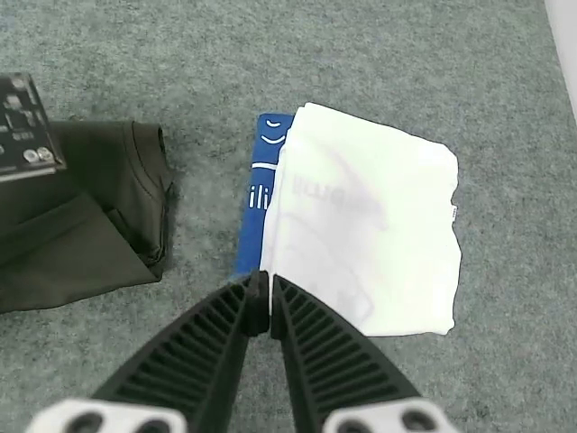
Looking through the camera, the olive shirt seen at (72,234) is about 29.6 cm away.
The direct distance between the folded blue shirt seen at (261,153) and the point at (161,373) works out to 26.3 cm.
From the viewpoint, the point at (552,126) is farther than the folded blue shirt seen at (261,153) by approximately 13.0 cm.
The z-distance from the camera to the folded white shirt seen at (370,225) is 30.3 cm.
Along the optical axis, the point at (535,157) is offset behind the point at (94,23) by 9.8 cm.
The range from the camera to the point at (325,124) is 31.9 cm.
The camera sees the point at (329,155) at a depth of 31.3 cm.
